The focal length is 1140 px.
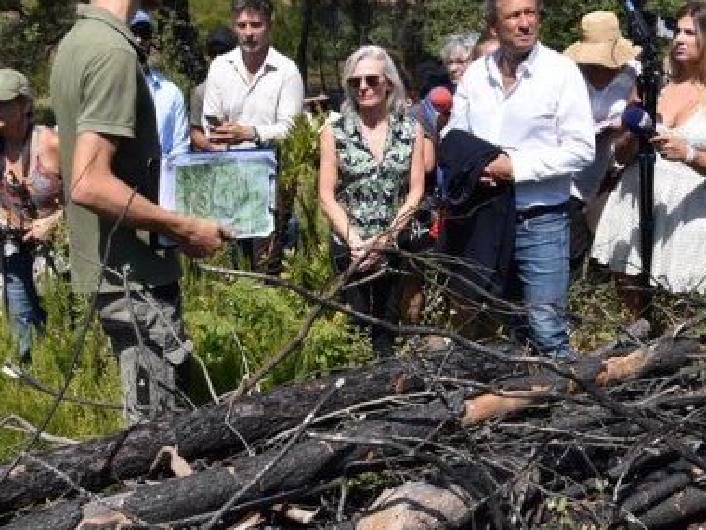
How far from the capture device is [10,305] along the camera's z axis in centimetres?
563

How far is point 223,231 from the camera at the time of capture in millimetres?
3456

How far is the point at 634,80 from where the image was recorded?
544 centimetres

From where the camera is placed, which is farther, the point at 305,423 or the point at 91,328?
the point at 91,328

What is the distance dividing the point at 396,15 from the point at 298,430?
26.2 meters

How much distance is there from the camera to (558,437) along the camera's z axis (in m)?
3.10

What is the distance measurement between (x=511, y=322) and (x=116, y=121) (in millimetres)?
2151

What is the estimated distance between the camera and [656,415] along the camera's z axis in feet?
10.4

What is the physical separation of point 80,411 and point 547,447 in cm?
225

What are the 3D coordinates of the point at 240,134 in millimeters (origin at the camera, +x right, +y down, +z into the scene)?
(-609, -706, 6280)

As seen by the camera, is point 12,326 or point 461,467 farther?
point 12,326

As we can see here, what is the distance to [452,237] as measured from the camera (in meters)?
4.82

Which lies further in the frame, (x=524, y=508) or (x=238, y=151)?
(x=238, y=151)

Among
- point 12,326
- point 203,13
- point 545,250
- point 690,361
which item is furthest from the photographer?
point 203,13

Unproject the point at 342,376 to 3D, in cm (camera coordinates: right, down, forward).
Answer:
(-3, 34, 350)

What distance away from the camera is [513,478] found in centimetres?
292

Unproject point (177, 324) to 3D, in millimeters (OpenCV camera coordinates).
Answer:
(-563, 192, 3696)

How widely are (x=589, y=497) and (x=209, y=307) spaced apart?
9.38 ft

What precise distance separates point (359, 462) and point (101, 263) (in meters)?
1.01

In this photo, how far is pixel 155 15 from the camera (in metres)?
19.5

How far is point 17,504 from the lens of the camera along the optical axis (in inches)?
125

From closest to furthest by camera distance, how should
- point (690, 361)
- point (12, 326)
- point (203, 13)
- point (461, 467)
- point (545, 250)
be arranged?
point (461, 467)
point (690, 361)
point (545, 250)
point (12, 326)
point (203, 13)

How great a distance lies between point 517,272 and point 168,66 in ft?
41.1
